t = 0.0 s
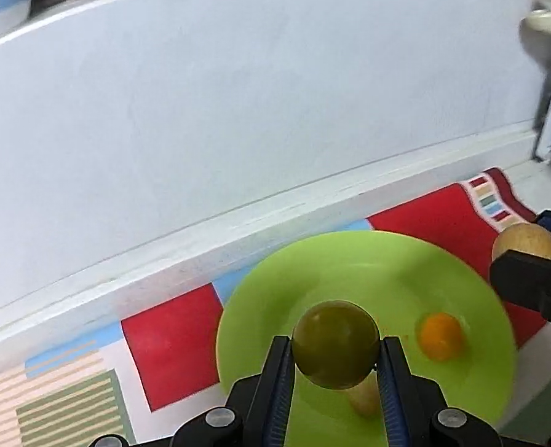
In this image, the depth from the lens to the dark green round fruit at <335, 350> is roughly 4.0 in.
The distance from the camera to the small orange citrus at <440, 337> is 9.0 in.
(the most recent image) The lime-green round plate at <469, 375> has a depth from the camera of 8.7 in.
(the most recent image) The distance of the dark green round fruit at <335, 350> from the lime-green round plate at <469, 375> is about 7.1 in.
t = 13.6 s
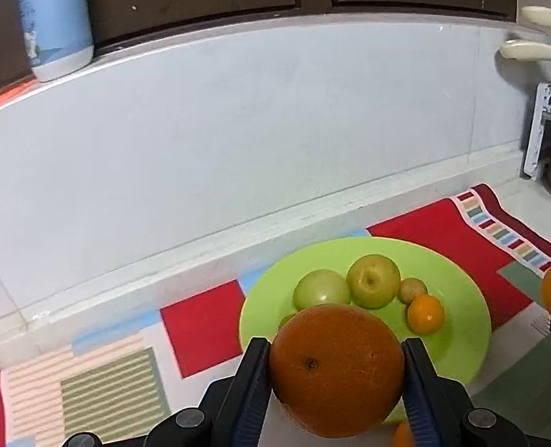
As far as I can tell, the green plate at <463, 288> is 12.4 in from the camera.
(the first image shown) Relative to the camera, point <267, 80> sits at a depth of 10.3 in.
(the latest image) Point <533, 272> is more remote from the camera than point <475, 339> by 2.8 in.
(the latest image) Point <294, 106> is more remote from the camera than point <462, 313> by 2.0 in.
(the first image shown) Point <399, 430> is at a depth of 2.9 in.
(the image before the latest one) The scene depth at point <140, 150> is 9.8 in.
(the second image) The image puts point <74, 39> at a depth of 9.9 in.
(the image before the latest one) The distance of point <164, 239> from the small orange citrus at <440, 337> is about 8.7 in.
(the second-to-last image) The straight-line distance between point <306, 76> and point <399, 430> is 10.1 in.
